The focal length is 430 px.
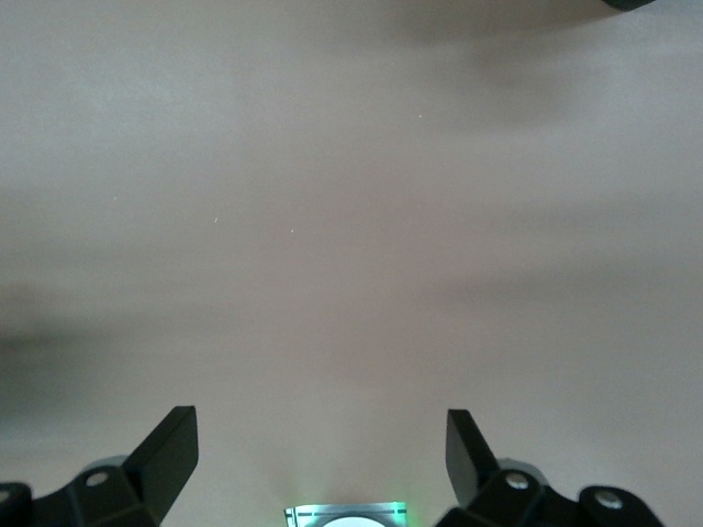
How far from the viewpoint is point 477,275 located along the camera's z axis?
1.813 feet

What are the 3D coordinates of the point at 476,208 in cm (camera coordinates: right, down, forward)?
(15.1, -7.1, 52.8)

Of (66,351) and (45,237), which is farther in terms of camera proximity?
(66,351)

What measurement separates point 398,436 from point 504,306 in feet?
0.815

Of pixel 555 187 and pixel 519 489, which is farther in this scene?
pixel 555 187

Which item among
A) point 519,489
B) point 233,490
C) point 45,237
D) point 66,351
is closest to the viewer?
point 519,489

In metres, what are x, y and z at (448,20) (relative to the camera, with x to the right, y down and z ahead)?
(0.105, -0.272, 0.469)

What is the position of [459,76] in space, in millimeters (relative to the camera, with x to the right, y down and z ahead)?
(121, -217, 485)

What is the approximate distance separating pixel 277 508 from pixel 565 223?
607 mm

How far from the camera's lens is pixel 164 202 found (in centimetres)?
53.8

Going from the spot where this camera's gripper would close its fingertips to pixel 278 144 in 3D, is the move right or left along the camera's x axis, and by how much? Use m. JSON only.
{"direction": "left", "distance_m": 0.081}

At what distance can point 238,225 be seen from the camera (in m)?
0.544

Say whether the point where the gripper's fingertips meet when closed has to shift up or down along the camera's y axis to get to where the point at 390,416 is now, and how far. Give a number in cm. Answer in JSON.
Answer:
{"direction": "down", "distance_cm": 16.1}

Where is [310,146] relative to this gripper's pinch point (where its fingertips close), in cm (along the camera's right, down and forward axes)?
(-4.2, -20.3, 34.9)

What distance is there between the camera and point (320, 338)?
586 millimetres

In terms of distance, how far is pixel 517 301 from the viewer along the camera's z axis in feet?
1.842

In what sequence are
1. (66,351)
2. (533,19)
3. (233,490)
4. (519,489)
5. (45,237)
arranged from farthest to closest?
(233,490), (66,351), (45,237), (533,19), (519,489)

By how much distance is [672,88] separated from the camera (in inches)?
18.95

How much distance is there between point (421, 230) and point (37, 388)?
1.985ft

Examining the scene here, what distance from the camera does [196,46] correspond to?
48.4 cm

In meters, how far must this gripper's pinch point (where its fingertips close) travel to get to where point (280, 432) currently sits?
0.516

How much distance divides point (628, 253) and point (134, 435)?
2.450 ft

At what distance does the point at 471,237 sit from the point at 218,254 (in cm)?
32.8

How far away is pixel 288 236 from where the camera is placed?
54.6 centimetres

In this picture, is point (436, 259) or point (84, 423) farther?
point (84, 423)

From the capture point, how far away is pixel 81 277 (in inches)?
22.48

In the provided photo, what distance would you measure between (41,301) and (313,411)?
41.0cm
